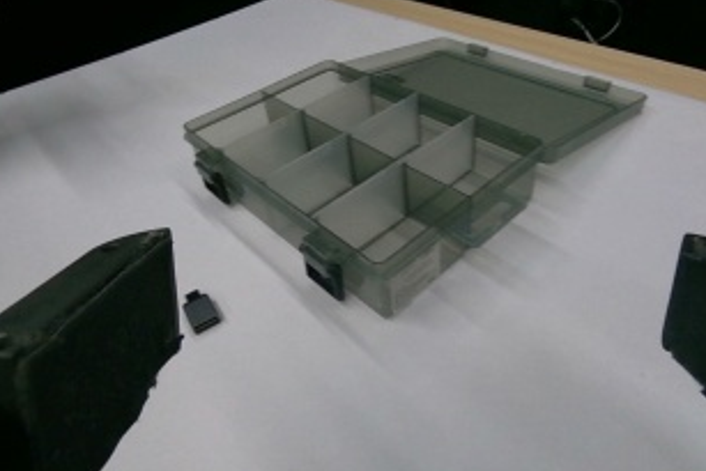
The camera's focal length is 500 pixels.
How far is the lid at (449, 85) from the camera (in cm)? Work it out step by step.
True span ~ 20.3 cm
Edges: (356, 60), (606, 129)
Apparent span = sqrt((606 - 356)**2 + (129 - 60)**2) = 259 px
Depth = focal length * true span / apparent span = 500 * 20.3 / 259 = 39.2 cm
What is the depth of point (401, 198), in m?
0.291
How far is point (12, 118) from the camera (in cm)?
47.0
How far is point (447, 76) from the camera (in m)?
0.429
